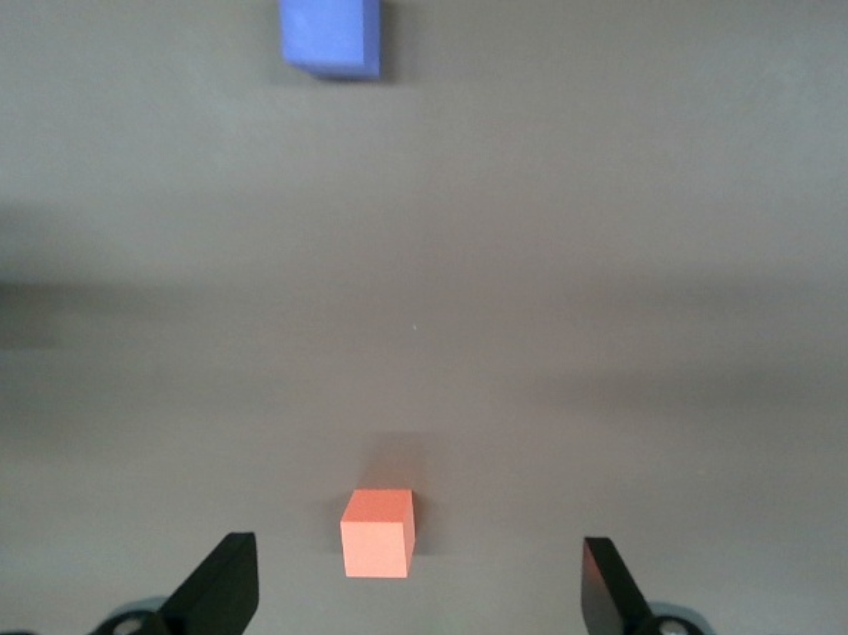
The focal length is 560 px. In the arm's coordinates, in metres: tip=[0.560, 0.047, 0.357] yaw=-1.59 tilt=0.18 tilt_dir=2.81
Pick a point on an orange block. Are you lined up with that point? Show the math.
Orange block: pixel (376, 525)
Spot straight below the gripper: (467, 300)
Error right in the picture: about -0.085 m
Error up in the picture: about -0.208 m
Picture right, in the arm's axes = (cos(yaw), sin(yaw)) = (cos(-1.59), sin(-1.59)) = (-0.019, -1.000)
Picture up, in the arm's axes = (-sin(yaw), cos(yaw)) = (1.000, -0.019)
Move = error right * picture right + error up * picture up = -0.085 * (-0.019, -1.000) + (-0.208) * (1.000, -0.019) = (-0.206, 0.089) m
New position = tip + move = (0.560, 0.047) + (-0.206, 0.089) = (0.354, 0.136) m
Distance to move = sqrt((-0.206)^2 + 0.089^2) = 0.224 m
Lined up (within 0.02 m)? 0.224 >= 0.02, so no
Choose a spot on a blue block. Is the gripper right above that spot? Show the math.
Blue block: pixel (332, 36)
Spot straight below the gripper: (467, 300)
Error right in the picture: about -0.092 m
Error up in the picture: about 0.206 m
Picture right, in the arm's axes = (cos(yaw), sin(yaw)) = (cos(-1.59), sin(-1.59)) = (-0.019, -1.000)
Picture up, in the arm's axes = (-sin(yaw), cos(yaw)) = (1.000, -0.019)
Move = error right * picture right + error up * picture up = -0.092 * (-0.019, -1.000) + 0.206 * (1.000, -0.019) = (0.208, 0.088) m
New position = tip + move = (0.560, 0.047) + (0.208, 0.088) = (0.768, 0.135) m
Distance to move = sqrt(0.208^2 + 0.088^2) = 0.226 m
Lined up (within 0.02 m)? 0.226 >= 0.02, so no
